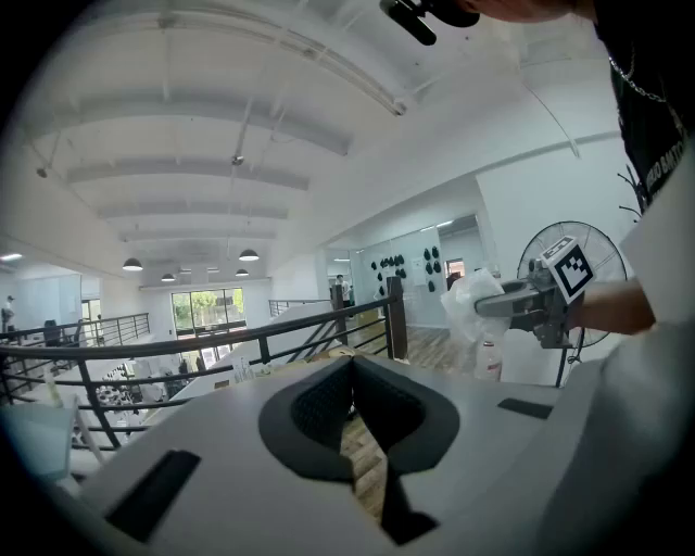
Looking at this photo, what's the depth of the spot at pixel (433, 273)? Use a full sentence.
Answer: Relative to the camera, the spot at pixel (433, 273) sits at a depth of 11 feet.
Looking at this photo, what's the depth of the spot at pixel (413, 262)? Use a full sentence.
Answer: Relative to the camera, the spot at pixel (413, 262) sits at a depth of 12 feet.
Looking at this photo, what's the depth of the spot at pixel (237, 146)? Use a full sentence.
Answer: Relative to the camera, the spot at pixel (237, 146) sits at a depth of 5 feet.
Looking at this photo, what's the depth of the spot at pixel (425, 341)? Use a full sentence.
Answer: Relative to the camera, the spot at pixel (425, 341) sits at a depth of 9 feet.
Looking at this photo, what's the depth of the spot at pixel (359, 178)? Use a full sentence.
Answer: Relative to the camera, the spot at pixel (359, 178) sits at a depth of 8 feet.
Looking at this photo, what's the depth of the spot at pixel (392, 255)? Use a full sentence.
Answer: Relative to the camera, the spot at pixel (392, 255) sits at a depth of 13 feet.
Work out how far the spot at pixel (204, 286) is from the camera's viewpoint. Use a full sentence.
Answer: The picture puts the spot at pixel (204, 286) at a depth of 16 feet.
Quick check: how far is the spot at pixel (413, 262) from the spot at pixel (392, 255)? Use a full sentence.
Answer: Taking depth into account, the spot at pixel (413, 262) and the spot at pixel (392, 255) are 2 feet apart.
